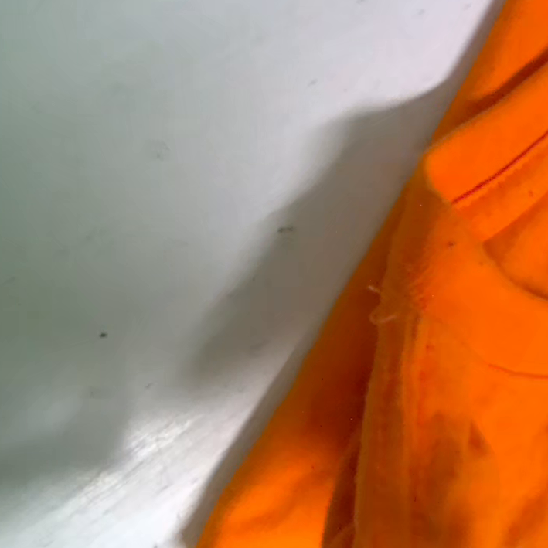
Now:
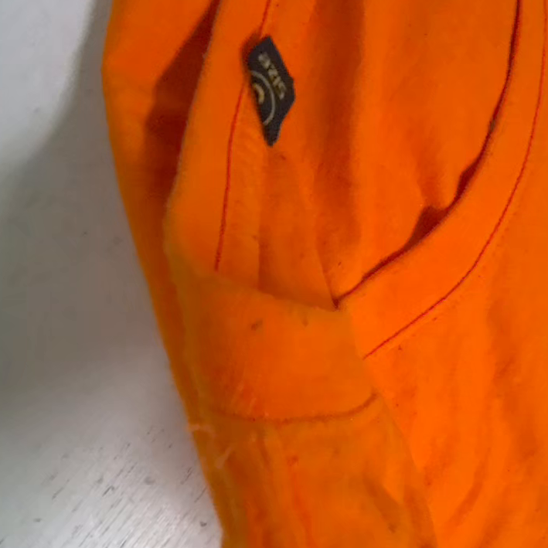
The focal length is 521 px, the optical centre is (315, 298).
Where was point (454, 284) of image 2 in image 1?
out of view
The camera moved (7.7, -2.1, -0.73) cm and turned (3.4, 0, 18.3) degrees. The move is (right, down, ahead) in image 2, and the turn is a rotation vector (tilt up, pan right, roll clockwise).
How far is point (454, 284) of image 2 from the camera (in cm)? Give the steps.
Same point in image 1: out of view, so can't triangulate
Depth by eye ≈ 15.4 cm
